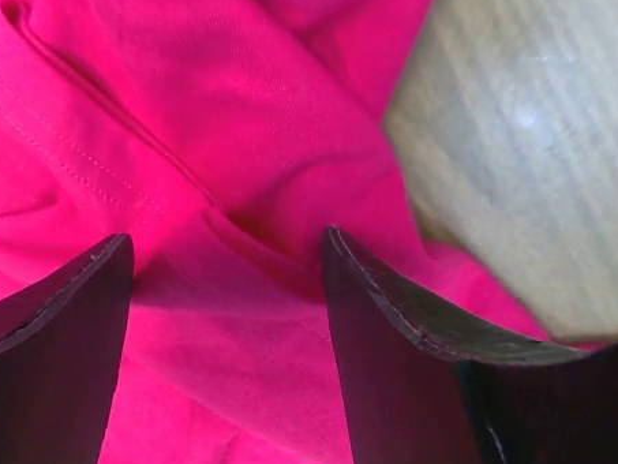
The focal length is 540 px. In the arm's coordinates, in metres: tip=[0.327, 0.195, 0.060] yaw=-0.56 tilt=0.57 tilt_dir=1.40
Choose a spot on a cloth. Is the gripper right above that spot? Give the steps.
Cloth: pixel (75, 40)
Going straight down, the gripper lands at: (225, 240)
Offset right in the image ≈ -0.045 m
Offset up in the image ≈ 0.052 m
Image right, in the arm's axes = (cos(yaw), sin(yaw)) = (cos(-0.56), sin(-0.56)) = (0.847, -0.531)
Image up, in the arm's axes = (-sin(yaw), cos(yaw)) = (0.531, 0.847)
Move = offset right × image right + offset up × image up = -0.045 × (0.847, -0.531) + 0.052 × (0.531, 0.847) = (-0.011, 0.068) m
Goal = tip + move = (0.327, 0.195) + (-0.011, 0.068) = (0.316, 0.263) m
Distance to move = √((-0.011)² + 0.068²) = 0.069 m
Lined up (within 0.02 m)? 0.069 ≥ 0.02, so no
